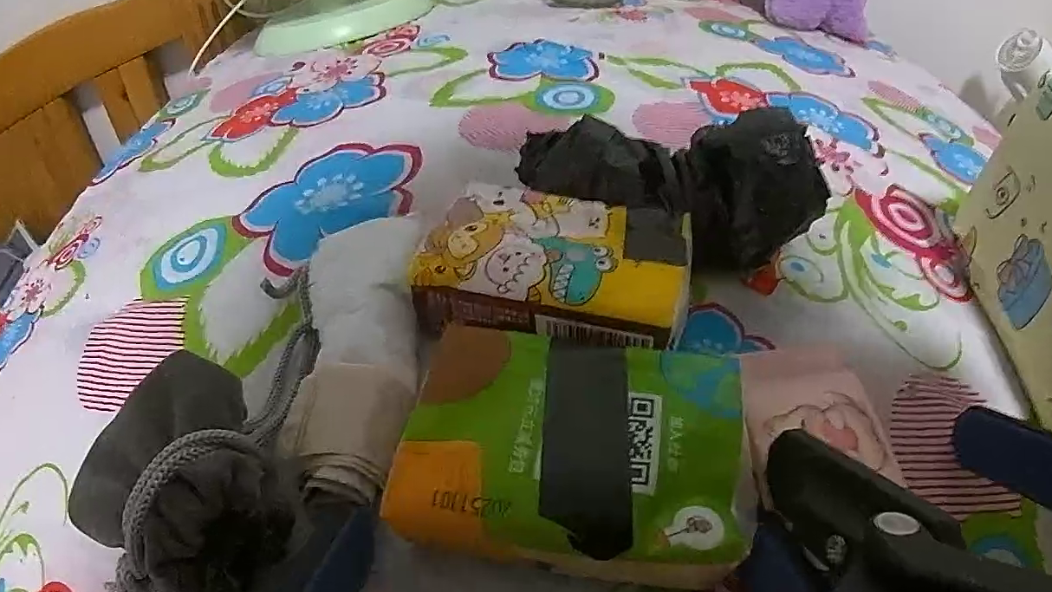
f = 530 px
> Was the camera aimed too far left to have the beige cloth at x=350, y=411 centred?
No
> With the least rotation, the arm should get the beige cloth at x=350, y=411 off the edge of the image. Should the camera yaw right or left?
Right
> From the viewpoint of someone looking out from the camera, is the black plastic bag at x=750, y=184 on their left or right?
Right
